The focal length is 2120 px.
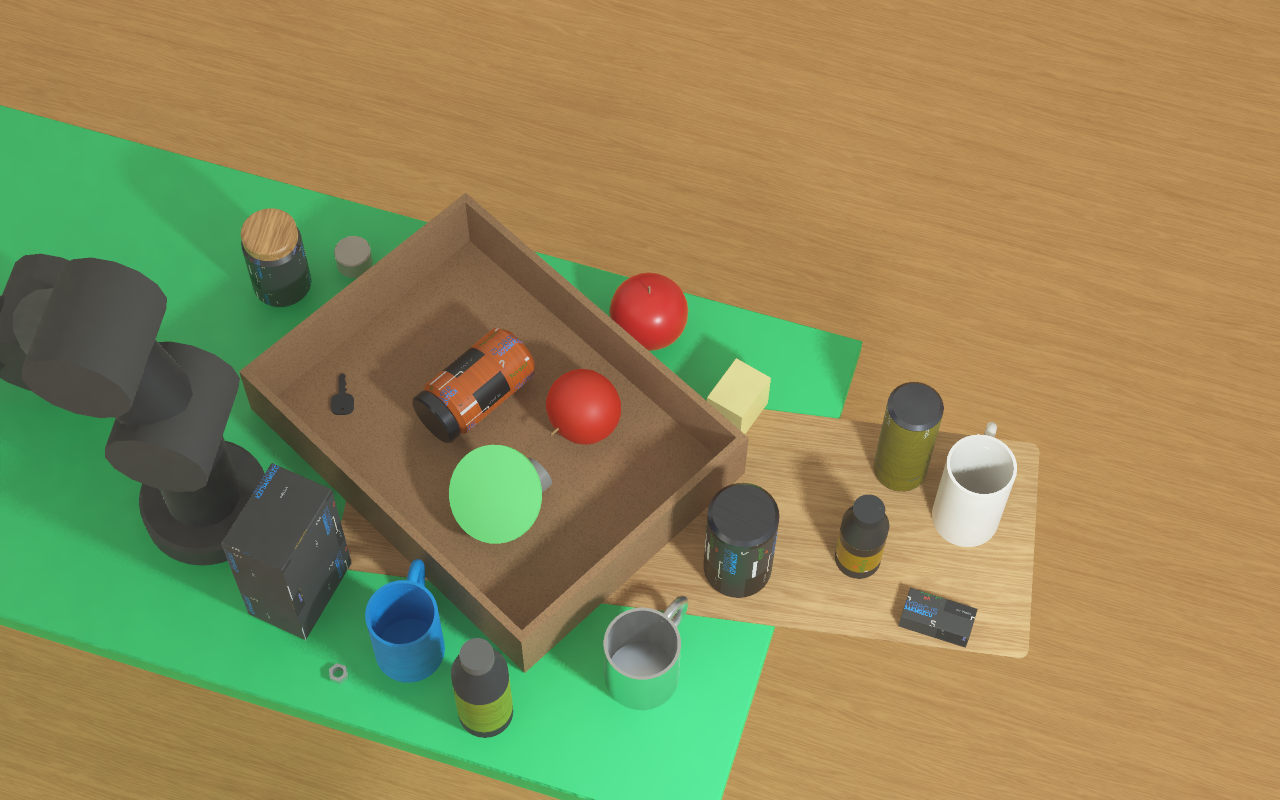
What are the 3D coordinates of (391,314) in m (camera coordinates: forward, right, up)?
(2.179, -0.256, 0.088)

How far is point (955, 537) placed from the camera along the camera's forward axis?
204.7 cm

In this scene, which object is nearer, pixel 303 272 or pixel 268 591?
pixel 268 591

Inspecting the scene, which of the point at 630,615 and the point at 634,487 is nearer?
the point at 630,615

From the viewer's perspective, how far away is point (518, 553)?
6.722ft

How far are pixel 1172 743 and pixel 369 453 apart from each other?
134.8cm

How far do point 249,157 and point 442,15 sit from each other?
0.412 meters

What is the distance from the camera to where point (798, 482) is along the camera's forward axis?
2092 millimetres

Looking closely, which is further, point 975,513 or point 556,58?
point 556,58

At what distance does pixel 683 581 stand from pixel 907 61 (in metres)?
1.655

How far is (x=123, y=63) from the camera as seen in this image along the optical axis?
345.7cm

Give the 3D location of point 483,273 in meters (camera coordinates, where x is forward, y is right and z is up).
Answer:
(2.204, -0.163, 0.132)

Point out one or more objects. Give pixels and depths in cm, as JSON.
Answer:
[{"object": "block", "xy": [741, 395], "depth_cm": 208.0}, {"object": "nut", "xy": [334, 670], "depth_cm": 199.0}]

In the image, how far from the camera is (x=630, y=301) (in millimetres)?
2113

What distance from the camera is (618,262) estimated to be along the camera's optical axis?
327.7 cm

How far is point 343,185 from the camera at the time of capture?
334.3cm

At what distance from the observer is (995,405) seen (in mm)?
3158

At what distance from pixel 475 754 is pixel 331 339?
459 mm
